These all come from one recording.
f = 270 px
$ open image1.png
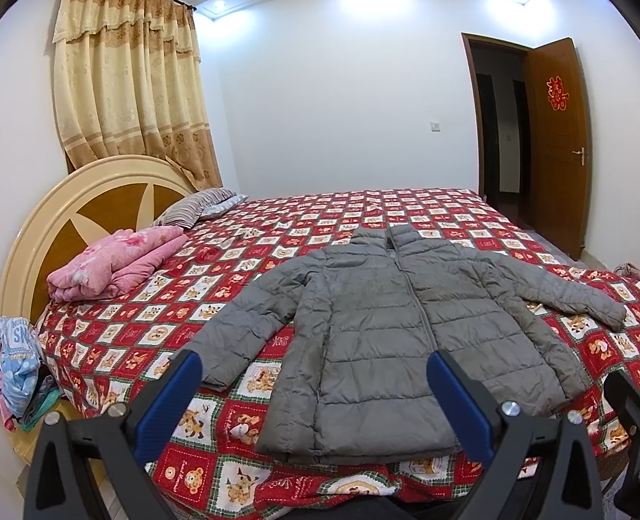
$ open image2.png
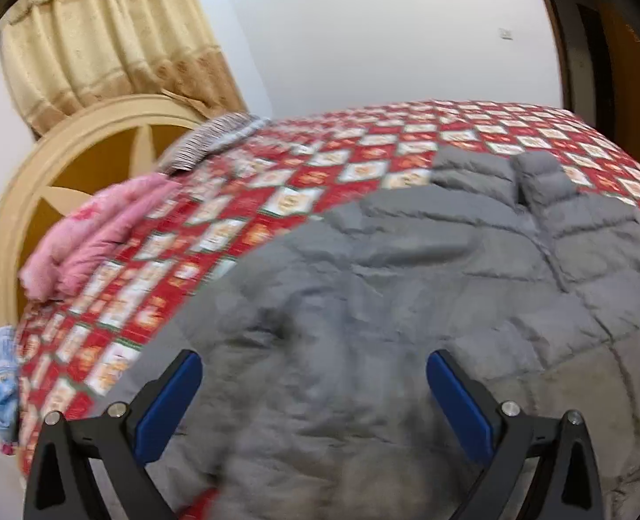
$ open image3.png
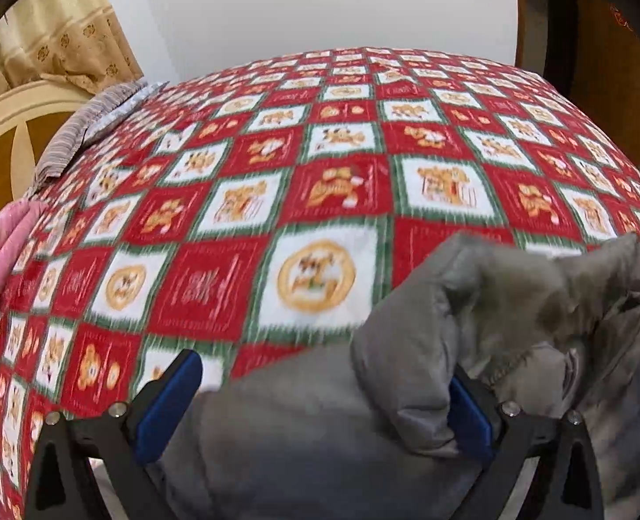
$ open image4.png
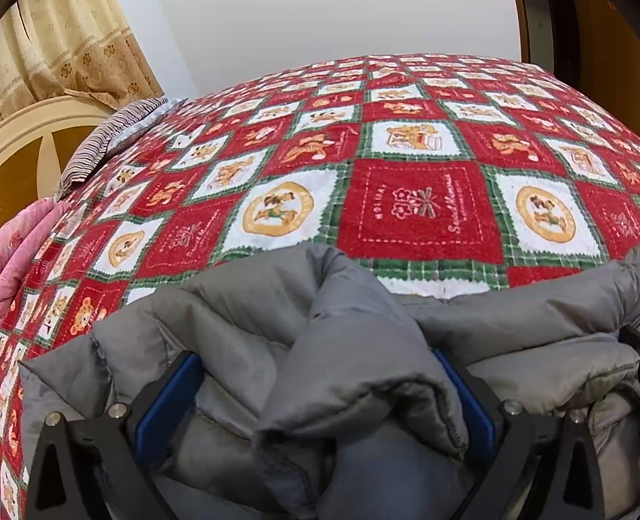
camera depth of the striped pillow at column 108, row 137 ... 0.73 metres
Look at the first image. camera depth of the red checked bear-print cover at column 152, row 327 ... 0.52 metres
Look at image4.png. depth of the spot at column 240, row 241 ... 0.17 metres
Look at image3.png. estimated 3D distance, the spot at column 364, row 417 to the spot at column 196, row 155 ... 0.36 metres
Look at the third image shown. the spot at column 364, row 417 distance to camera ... 0.09 metres
